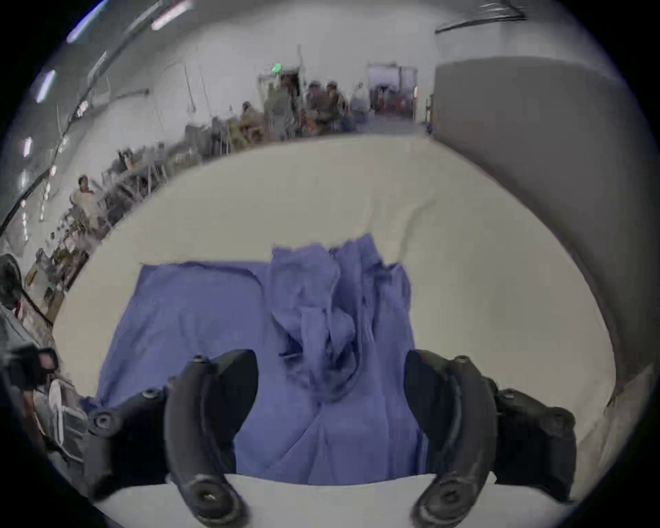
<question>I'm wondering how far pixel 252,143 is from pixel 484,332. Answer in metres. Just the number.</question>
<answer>5.952</answer>
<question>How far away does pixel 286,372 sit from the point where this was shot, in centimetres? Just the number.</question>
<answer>18.9</answer>
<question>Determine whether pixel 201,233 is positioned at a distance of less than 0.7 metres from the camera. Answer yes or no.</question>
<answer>Yes.</answer>
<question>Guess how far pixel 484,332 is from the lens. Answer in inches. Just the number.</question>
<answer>7.4</answer>
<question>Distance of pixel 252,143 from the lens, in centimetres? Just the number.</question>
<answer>445.8</answer>
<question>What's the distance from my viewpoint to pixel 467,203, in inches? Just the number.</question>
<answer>15.8</answer>
